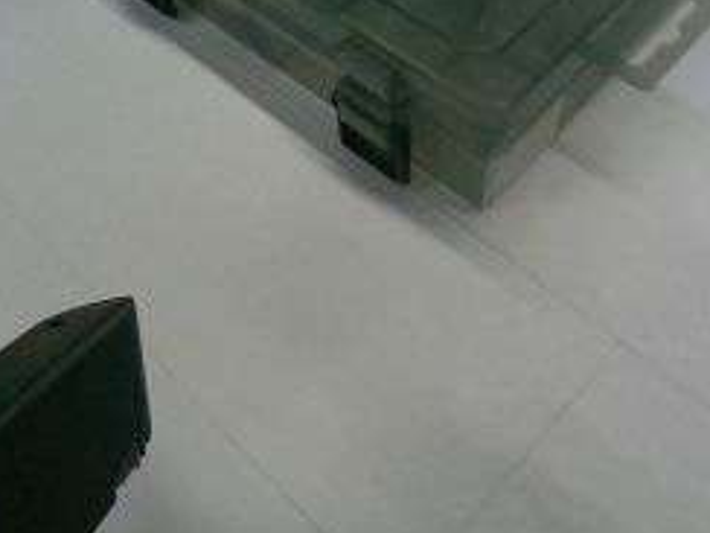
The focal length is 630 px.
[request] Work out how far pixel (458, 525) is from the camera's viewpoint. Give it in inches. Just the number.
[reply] 6.2
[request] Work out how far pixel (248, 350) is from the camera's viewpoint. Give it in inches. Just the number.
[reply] 7.3
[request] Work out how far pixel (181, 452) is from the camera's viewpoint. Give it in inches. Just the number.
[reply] 6.9
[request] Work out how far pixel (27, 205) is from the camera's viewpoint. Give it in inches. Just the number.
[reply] 8.7
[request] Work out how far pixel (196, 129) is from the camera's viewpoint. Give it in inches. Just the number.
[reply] 8.9
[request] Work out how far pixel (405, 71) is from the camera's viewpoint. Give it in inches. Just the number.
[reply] 6.5
